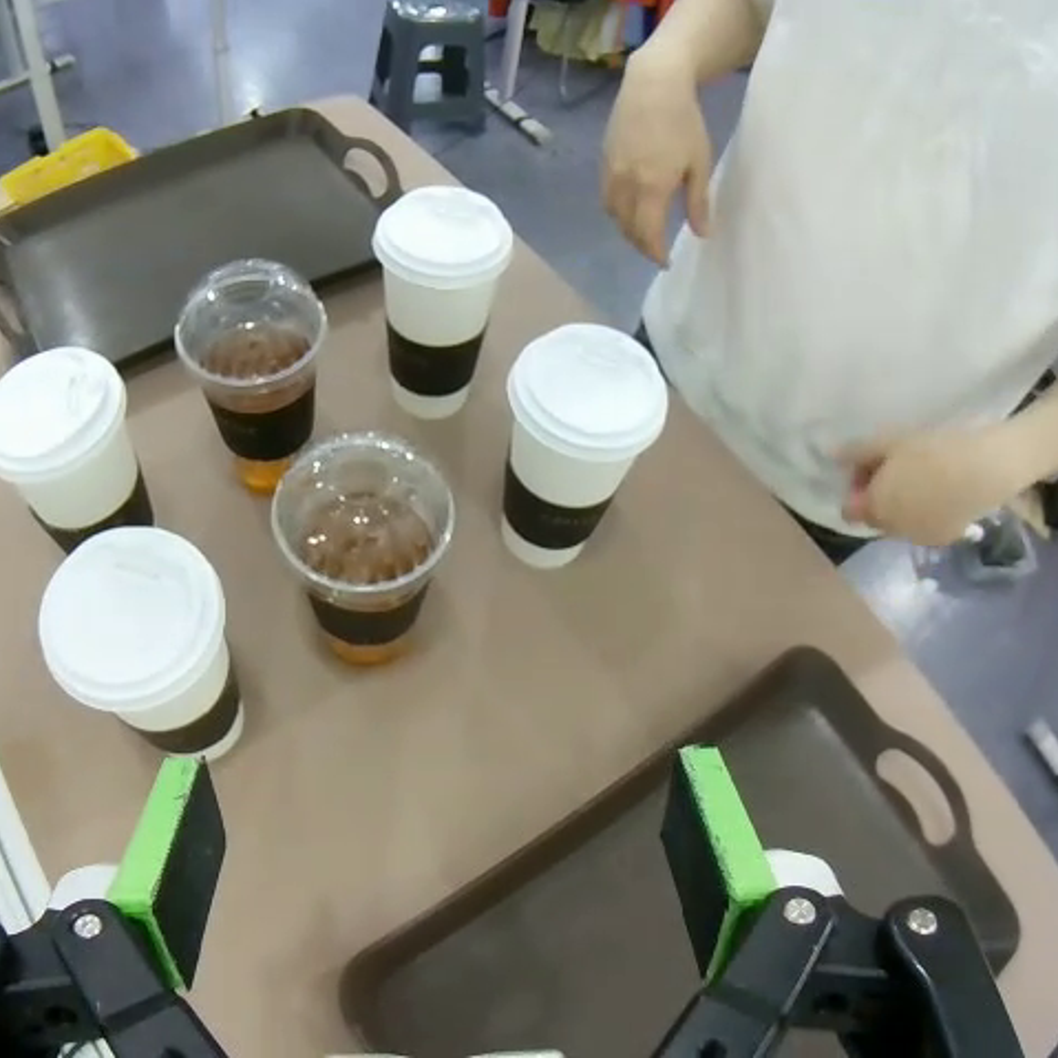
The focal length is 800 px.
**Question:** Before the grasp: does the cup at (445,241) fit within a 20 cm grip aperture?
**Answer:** yes

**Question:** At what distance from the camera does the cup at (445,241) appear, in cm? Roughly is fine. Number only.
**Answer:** 48

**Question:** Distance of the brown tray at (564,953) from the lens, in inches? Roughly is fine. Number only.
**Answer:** 17

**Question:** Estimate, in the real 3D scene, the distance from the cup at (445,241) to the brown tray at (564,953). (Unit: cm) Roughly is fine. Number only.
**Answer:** 44

